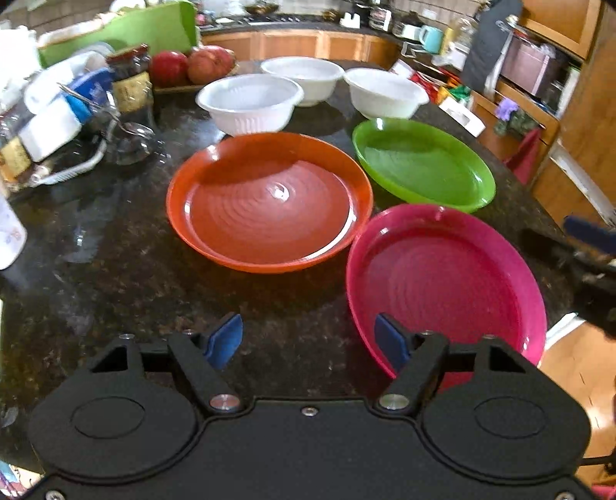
the surface at 195,31 camera range (cm) = 45.7
the surface at 76,191 depth value (cm) = 25.3
depth to the surface at 351,214 (cm) = 25.5
the surface at 527,157 depth from viewpoint (cm) = 110.6
less depth (the surface at 149,182 vs the surface at 419,314) = surface at 419,314
